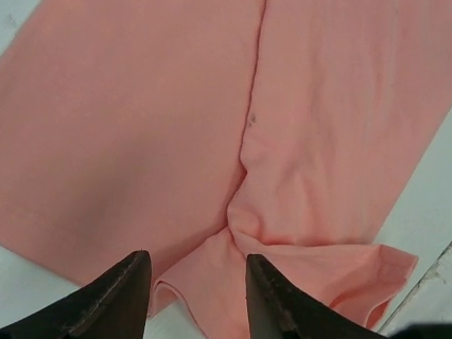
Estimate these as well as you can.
1. Moving forward 60 millimetres along where it's aimed, does the hand stay short of the pink cloth near [211, 109]?
Yes.
2. How far is the pink cloth near [211, 109] displaced sideways from the gripper fingers? Answer in mm. A rough figure will do. Say it as you would aloud.
Right: four millimetres.
